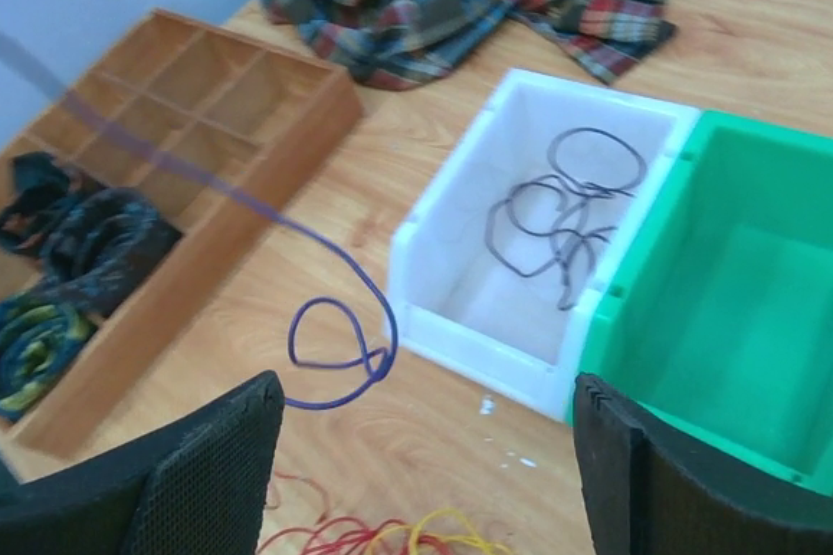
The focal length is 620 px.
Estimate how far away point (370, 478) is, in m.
0.366
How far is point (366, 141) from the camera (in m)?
0.503
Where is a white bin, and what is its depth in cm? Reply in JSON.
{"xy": [448, 298], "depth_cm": 40.3}
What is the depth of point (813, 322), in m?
0.344
